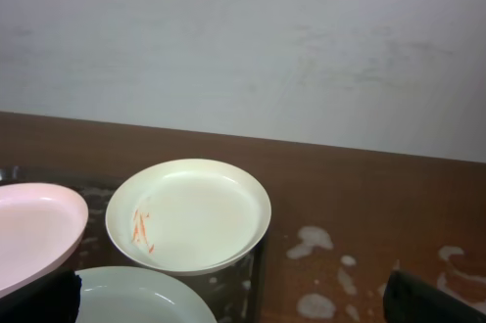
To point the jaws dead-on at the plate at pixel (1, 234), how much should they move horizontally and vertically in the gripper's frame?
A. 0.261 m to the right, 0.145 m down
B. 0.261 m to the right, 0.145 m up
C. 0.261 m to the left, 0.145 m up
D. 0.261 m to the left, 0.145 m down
D.
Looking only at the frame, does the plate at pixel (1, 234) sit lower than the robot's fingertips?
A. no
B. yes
A.
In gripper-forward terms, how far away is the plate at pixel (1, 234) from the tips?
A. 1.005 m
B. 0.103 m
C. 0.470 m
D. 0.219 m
D.
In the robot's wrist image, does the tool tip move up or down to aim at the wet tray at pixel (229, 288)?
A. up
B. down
B.
